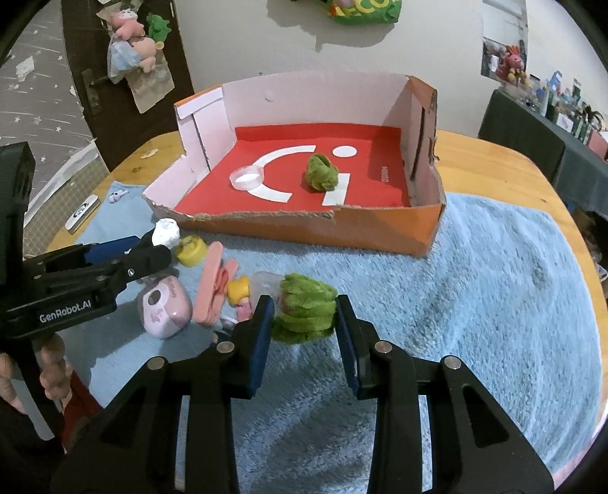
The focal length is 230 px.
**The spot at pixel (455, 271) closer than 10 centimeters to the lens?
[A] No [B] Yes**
[A] No

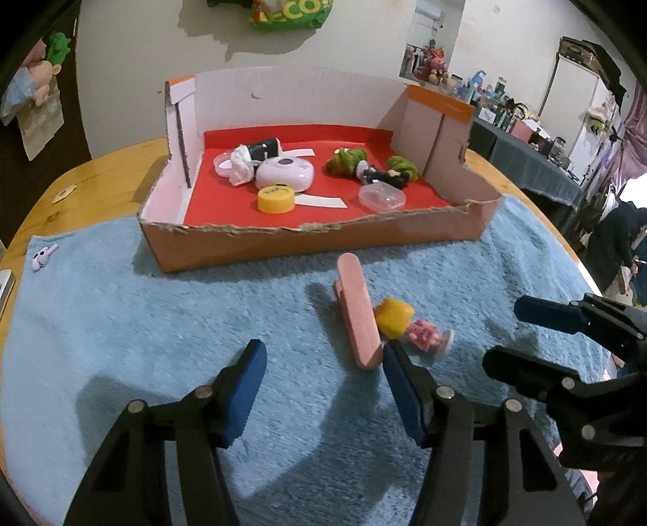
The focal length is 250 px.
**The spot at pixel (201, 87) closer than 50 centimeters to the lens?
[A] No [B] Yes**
[B] Yes

